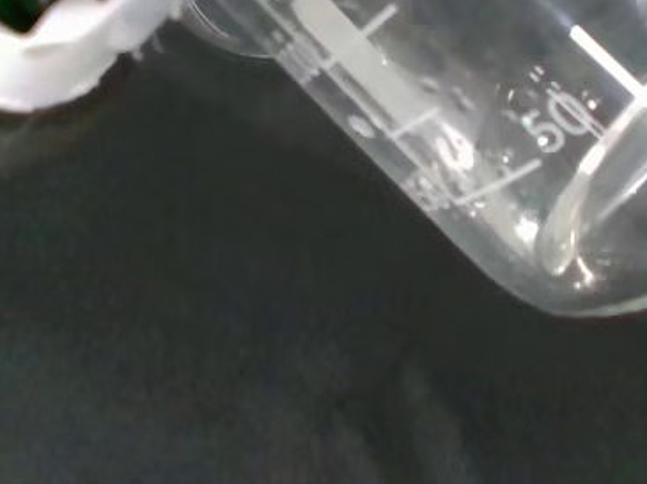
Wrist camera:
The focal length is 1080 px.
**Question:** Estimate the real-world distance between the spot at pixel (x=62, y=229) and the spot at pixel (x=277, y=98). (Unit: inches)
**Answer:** roughly 2.3 in

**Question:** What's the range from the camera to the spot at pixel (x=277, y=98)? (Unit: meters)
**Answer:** Approximately 0.253 m.

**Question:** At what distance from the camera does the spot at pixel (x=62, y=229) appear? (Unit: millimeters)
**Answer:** 256 mm or so.

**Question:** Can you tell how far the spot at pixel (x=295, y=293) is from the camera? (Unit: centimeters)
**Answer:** Close to 24.5 cm.

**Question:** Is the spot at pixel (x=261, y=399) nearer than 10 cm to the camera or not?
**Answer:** nope

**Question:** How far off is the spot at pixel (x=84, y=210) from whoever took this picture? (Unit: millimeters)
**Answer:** About 257 mm.

